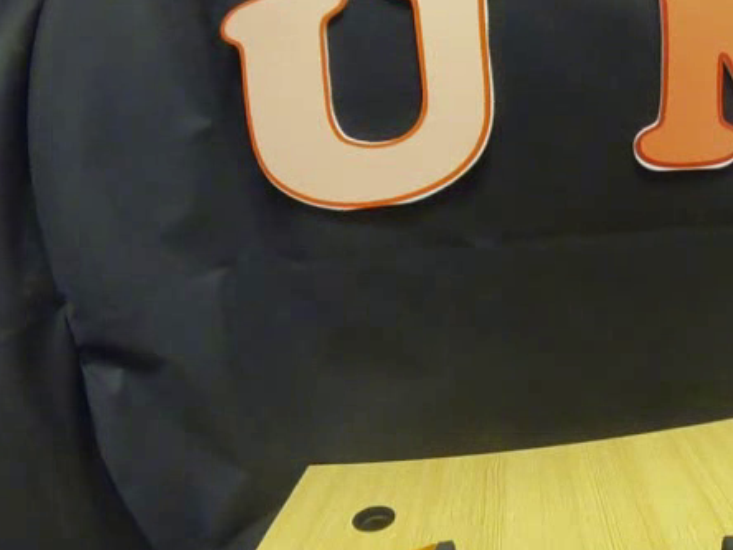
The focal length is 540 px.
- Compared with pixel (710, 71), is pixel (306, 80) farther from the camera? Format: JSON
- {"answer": true}
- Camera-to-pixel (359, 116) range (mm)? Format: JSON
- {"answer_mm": 518}
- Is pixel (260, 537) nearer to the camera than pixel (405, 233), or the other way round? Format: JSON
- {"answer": "pixel (405, 233)"}
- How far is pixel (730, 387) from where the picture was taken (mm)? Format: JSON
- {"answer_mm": 494}
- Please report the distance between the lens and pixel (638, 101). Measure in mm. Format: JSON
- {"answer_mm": 437}
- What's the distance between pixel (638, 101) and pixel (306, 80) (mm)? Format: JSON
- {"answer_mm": 334}
